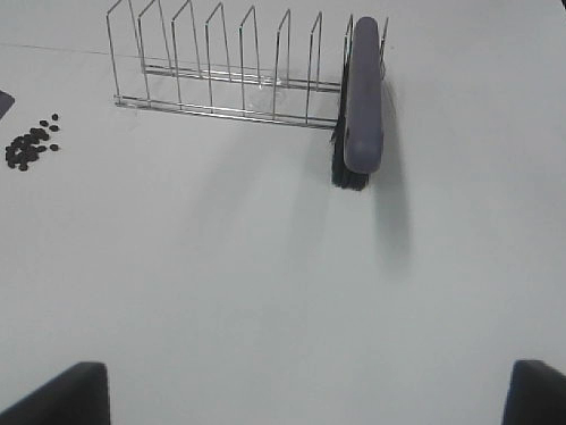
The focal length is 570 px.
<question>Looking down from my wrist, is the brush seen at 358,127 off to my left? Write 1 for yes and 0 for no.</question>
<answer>0</answer>
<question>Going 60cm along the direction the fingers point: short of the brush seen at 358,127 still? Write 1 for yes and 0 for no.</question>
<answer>0</answer>
